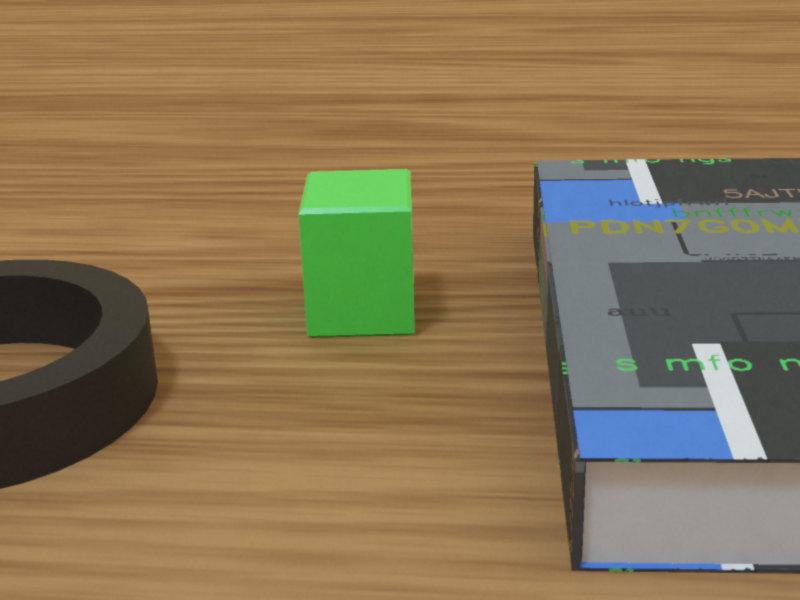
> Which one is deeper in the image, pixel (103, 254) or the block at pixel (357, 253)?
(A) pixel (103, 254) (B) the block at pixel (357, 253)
(A) pixel (103, 254)
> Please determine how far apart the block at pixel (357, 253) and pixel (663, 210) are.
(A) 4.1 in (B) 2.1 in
(A) 4.1 in
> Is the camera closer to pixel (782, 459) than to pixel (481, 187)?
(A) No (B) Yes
(B) Yes
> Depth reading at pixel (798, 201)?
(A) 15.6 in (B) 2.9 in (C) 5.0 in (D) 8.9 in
(A) 15.6 in
